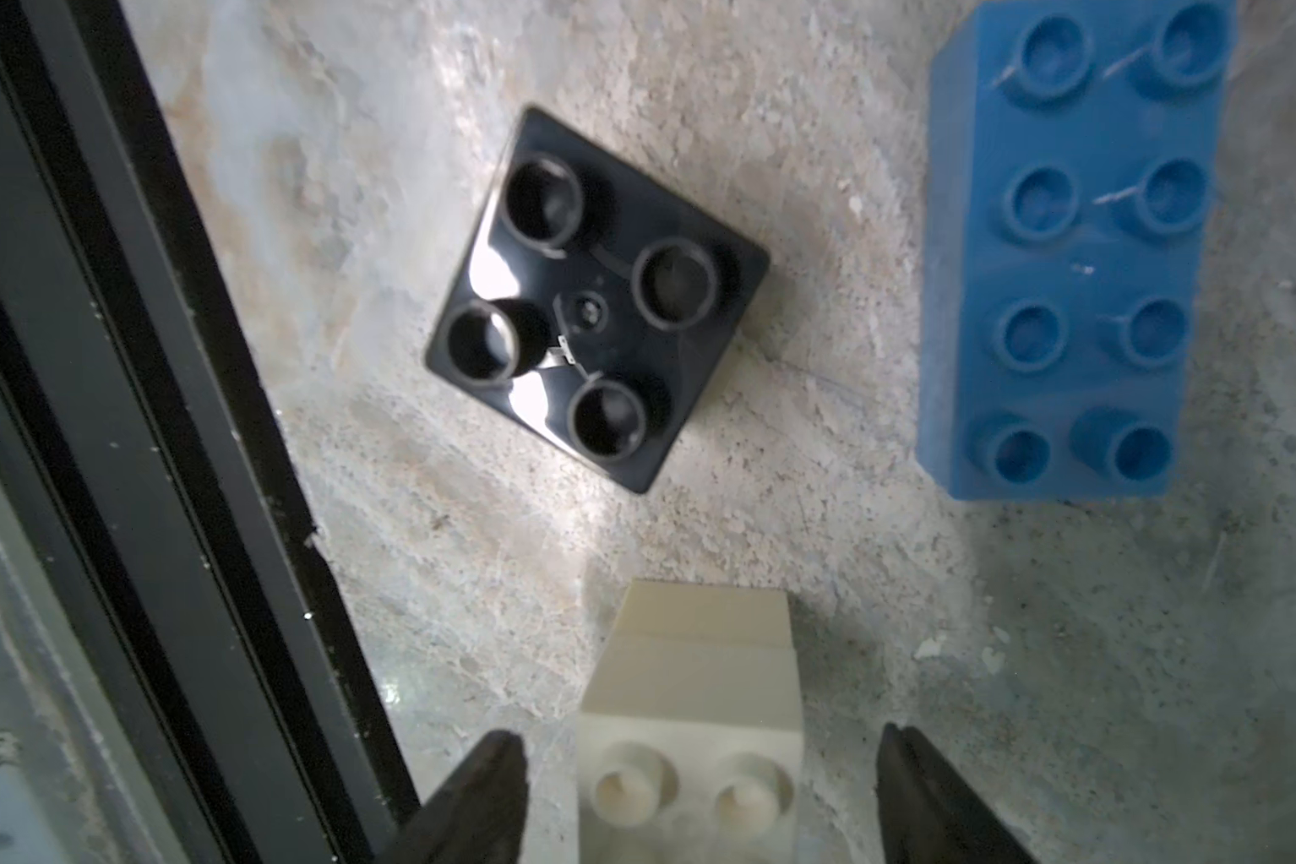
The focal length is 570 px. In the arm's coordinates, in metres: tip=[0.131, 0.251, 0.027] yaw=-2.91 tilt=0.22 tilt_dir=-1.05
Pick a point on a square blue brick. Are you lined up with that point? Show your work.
Square blue brick: pixel (1074, 86)
Spot straight below the gripper: (694, 759)
Gap right in the picture ≈ 0.046 m
Gap up in the picture ≈ 0.094 m
Picture right, in the arm's axes = (cos(yaw), sin(yaw)) = (cos(-2.91), sin(-2.91)) = (-0.973, -0.230)
Picture up, in the arm's axes = (-sin(yaw), cos(yaw)) = (0.230, -0.973)
Move = gap right · picture right + gap up · picture up = 0.046 · (-0.973, -0.230) + 0.094 · (0.230, -0.973) = (-0.023, -0.102) m
Target = tip + move = (0.131, 0.251) + (-0.023, -0.102) = (0.108, 0.149) m
Length of the move = √((-0.023)² + (-0.102)²) = 0.105 m
Lined up (within 0.02 m)? 0.105 ≥ 0.02, so no
